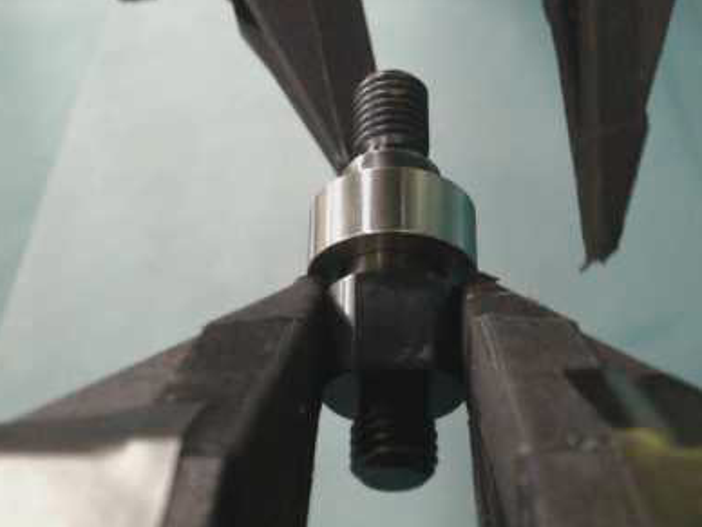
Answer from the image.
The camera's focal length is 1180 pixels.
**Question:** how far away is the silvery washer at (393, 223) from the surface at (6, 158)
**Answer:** 0.380 metres.

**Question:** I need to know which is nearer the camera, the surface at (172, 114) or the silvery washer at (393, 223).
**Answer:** The silvery washer at (393, 223).

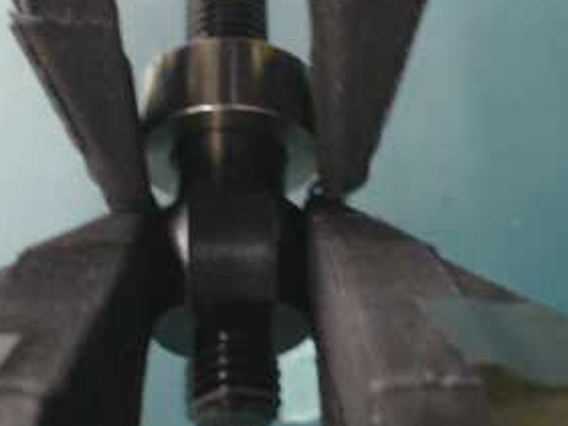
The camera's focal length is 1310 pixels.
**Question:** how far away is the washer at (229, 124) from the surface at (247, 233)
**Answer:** 0.014 metres.

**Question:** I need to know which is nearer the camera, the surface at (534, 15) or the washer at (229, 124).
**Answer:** The washer at (229, 124).

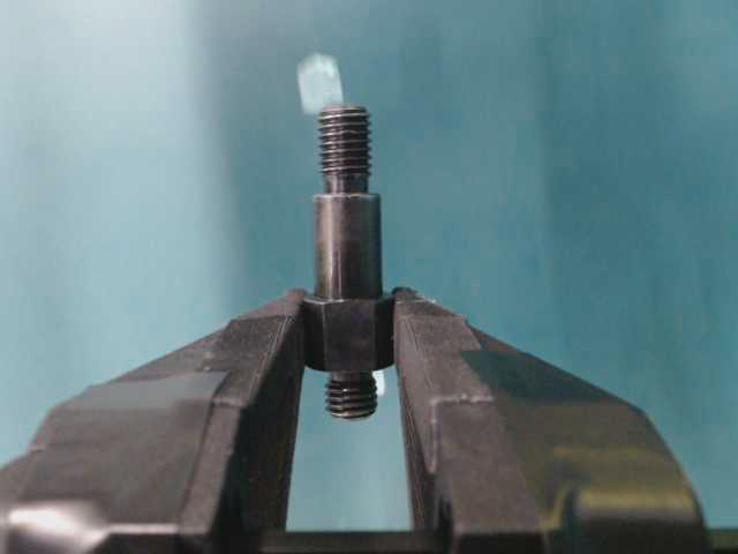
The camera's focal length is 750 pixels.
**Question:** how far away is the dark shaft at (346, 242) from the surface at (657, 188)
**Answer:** 0.104 metres.

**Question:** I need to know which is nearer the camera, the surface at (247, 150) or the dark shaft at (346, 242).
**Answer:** The dark shaft at (346, 242).

